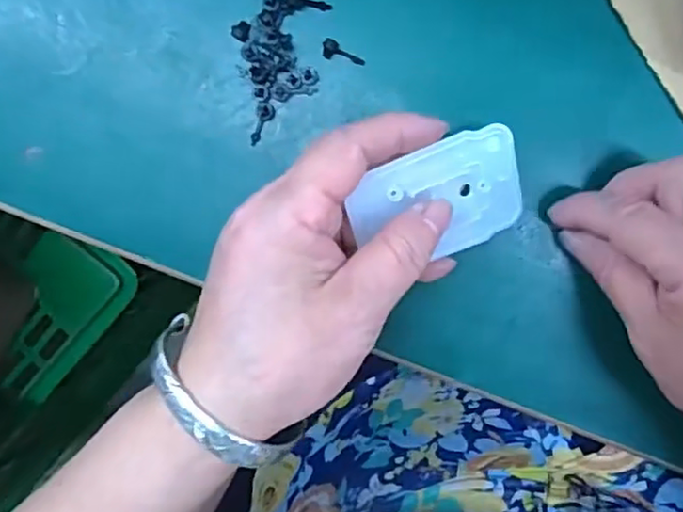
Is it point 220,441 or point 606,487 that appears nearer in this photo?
point 220,441

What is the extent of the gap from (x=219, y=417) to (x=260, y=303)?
3.8 cm

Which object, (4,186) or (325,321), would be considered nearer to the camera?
(325,321)

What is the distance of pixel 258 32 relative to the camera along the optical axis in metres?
0.256

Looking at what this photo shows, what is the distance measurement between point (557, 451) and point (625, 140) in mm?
145

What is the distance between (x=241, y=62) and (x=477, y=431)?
0.647ft

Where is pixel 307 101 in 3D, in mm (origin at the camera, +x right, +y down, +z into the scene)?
(-13, -64, 263)

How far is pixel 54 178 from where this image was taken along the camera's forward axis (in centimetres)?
27.6

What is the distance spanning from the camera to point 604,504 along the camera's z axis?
0.268 metres

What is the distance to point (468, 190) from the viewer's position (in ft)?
0.805

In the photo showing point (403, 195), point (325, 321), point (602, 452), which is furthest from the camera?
point (602, 452)

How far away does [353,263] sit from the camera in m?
0.215

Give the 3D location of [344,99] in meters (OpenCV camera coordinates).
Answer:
(0.003, -0.065, 0.262)

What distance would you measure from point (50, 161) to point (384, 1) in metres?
0.150

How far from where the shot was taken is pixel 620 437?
281 millimetres

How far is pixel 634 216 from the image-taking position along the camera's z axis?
211 millimetres

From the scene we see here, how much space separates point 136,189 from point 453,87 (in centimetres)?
13.8

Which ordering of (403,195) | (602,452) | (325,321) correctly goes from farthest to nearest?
1. (602,452)
2. (403,195)
3. (325,321)

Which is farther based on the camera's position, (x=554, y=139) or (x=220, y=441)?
(x=554, y=139)

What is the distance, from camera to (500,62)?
25.9 centimetres

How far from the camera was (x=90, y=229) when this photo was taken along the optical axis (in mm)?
281

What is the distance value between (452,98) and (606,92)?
0.211ft

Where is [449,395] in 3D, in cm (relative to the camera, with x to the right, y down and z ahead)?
(5.7, 7.2, 32.9)
